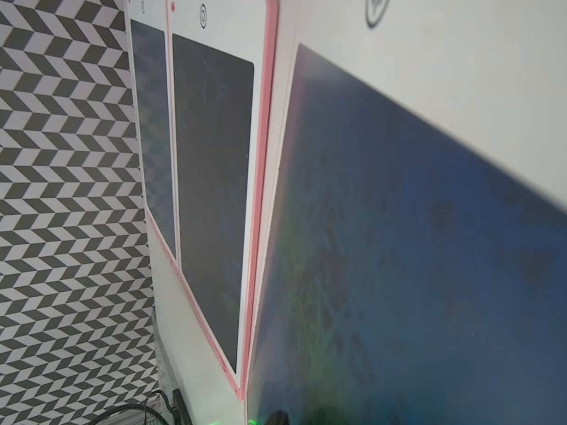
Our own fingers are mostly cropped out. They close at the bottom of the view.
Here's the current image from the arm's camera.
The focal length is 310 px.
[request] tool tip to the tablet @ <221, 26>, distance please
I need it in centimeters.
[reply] 18 cm.
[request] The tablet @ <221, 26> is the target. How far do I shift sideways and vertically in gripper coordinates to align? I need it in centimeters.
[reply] 5 cm left; 11 cm up.
